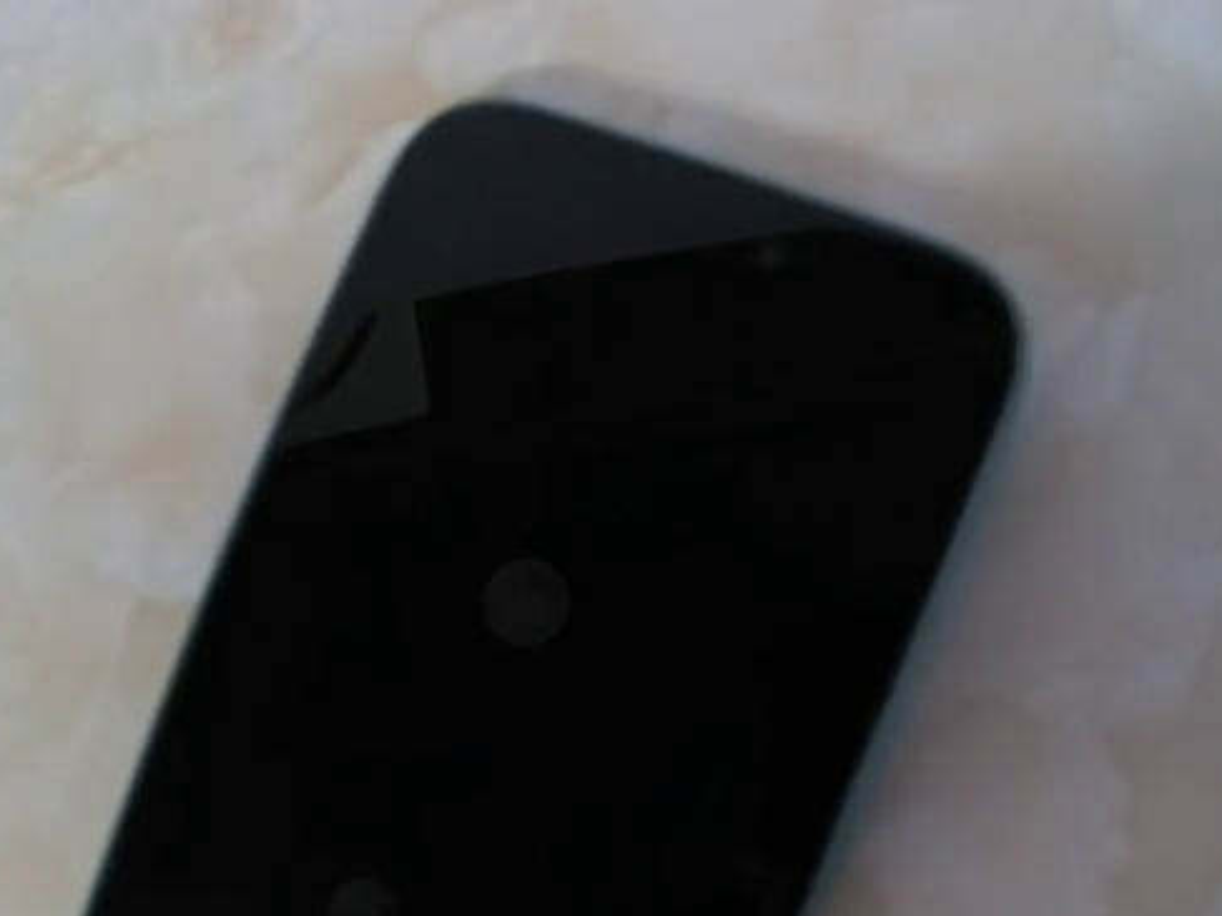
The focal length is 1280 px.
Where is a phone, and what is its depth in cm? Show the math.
Pixel: (583, 553)
Edges: (199, 618), (820, 865)
Apparent size = sqrt((820 - 199)^2 + (865 - 618)^2) = 668 px
Physical size: about 7.0 cm
Distance = focal length * physical size / apparent size = 1280 * 7.0 / 668 = 13.4 cm
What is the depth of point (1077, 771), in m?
0.127
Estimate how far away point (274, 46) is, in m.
0.149
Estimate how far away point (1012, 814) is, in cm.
12.8
